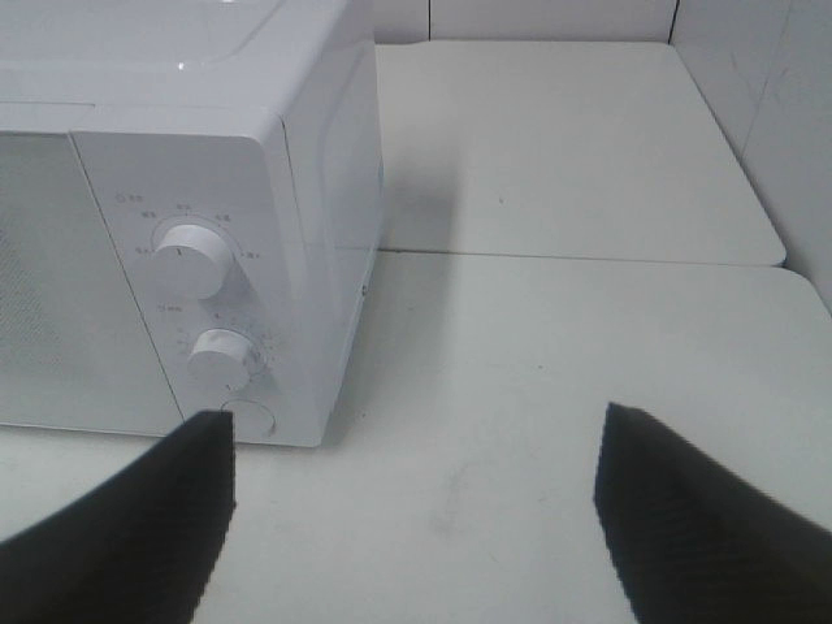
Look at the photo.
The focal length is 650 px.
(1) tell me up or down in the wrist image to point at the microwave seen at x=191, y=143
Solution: up
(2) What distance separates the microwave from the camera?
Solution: 12 in
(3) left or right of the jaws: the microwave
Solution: left
